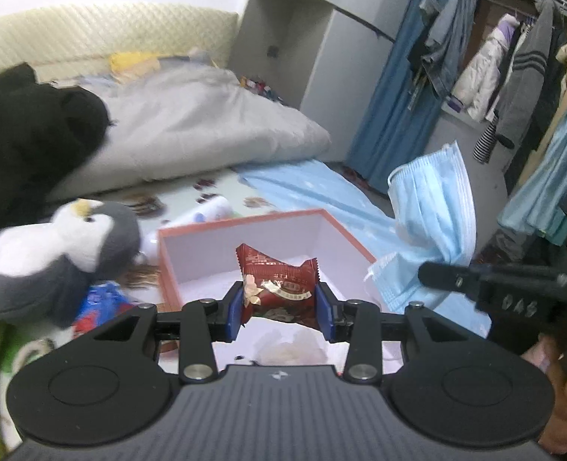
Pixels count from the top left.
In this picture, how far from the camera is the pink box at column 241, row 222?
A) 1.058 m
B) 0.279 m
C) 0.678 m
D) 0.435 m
D
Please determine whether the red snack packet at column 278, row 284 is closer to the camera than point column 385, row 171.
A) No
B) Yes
B
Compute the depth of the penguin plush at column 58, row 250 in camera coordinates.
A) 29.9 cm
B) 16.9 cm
A
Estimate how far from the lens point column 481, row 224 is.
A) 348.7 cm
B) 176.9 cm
B
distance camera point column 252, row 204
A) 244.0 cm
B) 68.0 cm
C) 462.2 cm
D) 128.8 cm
B
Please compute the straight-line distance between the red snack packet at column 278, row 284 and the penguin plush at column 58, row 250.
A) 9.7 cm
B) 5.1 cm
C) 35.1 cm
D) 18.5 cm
C
